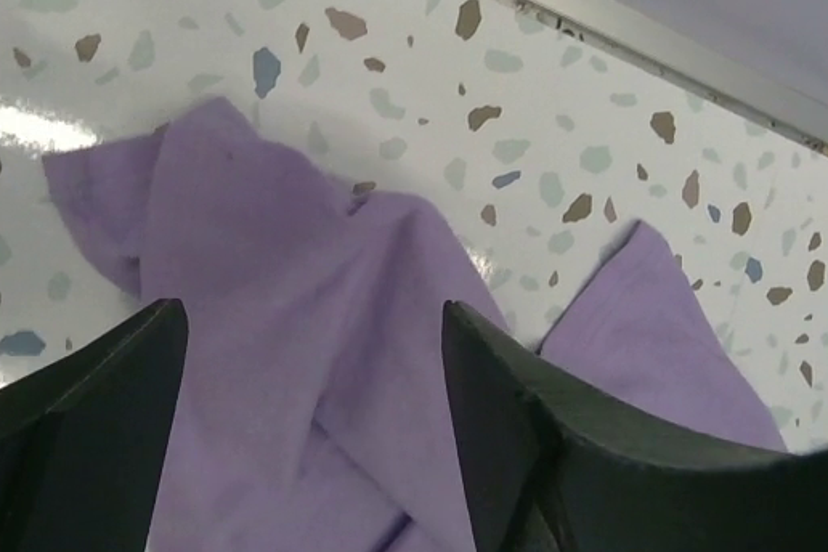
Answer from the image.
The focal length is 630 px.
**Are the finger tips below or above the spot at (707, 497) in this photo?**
Above

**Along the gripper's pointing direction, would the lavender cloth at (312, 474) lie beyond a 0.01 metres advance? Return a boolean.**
True

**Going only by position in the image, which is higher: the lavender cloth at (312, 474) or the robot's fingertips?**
The robot's fingertips

